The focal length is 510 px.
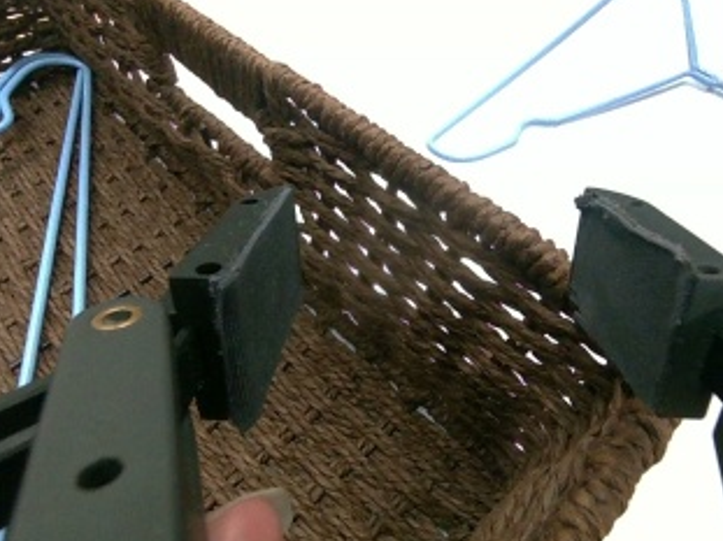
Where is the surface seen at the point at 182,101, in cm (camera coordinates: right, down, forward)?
(-8.1, -7.8, 23.7)

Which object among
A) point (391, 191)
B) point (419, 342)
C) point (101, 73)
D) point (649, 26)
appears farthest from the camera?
point (649, 26)

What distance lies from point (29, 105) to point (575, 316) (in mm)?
338

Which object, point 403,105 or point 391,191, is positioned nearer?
point 391,191

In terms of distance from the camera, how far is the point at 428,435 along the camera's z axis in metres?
0.205

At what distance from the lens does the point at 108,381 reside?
2.58 inches

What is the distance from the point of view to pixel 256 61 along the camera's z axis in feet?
0.559

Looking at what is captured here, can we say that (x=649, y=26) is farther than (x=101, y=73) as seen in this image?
Yes

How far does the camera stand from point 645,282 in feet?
0.268

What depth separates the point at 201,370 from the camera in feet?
0.273

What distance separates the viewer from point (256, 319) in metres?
0.089

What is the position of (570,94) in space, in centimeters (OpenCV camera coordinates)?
(14.7, -12.4, 34.1)

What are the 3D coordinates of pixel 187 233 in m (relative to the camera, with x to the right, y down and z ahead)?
(-0.087, -0.019, 0.263)

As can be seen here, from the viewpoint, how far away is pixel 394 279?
0.171m

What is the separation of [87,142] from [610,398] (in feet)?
0.955

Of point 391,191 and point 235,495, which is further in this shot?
point 235,495

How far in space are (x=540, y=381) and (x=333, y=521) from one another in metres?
0.098

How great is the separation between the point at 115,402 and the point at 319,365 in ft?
0.531

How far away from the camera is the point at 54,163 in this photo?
11.42 inches

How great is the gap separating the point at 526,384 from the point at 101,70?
287 mm

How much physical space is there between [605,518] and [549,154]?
0.863ft

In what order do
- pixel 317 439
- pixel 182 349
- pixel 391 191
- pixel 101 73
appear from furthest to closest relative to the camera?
pixel 101 73 > pixel 317 439 > pixel 391 191 > pixel 182 349

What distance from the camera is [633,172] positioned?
0.298 m
